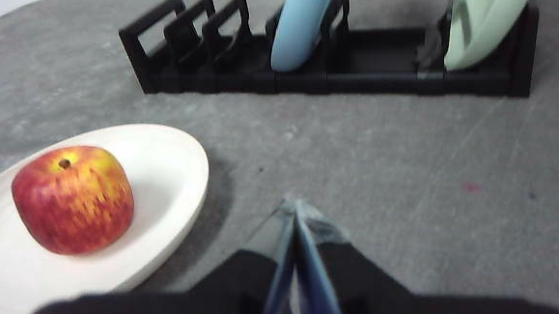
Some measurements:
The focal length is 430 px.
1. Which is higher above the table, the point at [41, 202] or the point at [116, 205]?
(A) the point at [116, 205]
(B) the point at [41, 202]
(B)
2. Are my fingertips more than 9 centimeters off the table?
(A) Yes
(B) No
(A)
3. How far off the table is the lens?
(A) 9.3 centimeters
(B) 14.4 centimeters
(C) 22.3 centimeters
(C)
